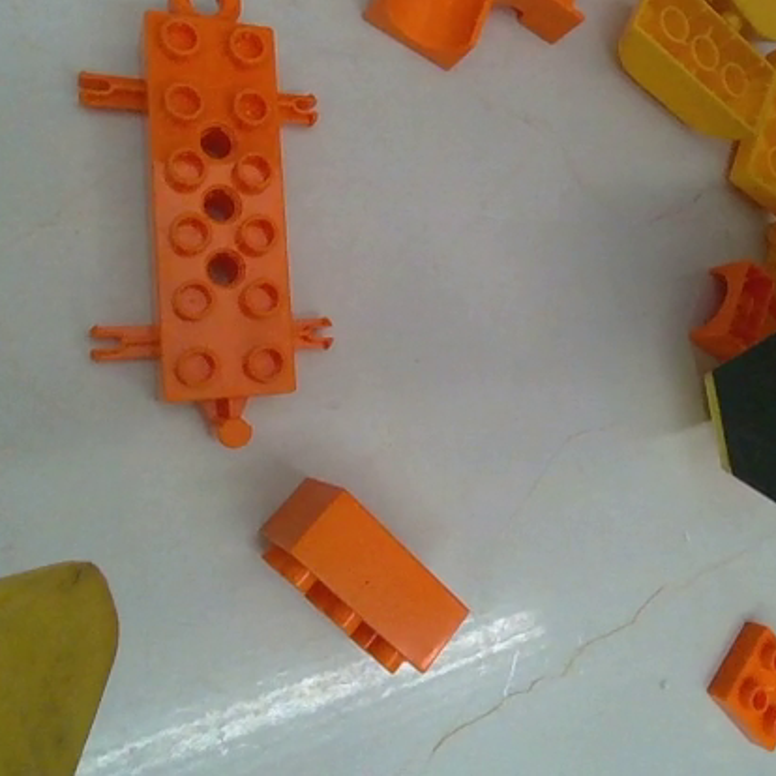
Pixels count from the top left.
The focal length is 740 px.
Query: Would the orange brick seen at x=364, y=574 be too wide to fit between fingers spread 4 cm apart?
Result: no
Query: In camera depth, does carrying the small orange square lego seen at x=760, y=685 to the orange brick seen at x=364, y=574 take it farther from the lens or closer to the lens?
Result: closer
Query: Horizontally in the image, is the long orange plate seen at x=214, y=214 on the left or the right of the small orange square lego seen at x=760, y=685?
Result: left
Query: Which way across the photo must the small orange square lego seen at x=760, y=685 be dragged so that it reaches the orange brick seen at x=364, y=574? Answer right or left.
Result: left
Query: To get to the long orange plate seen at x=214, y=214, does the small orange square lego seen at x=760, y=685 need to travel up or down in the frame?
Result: up
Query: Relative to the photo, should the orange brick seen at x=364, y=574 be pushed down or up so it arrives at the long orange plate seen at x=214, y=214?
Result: up
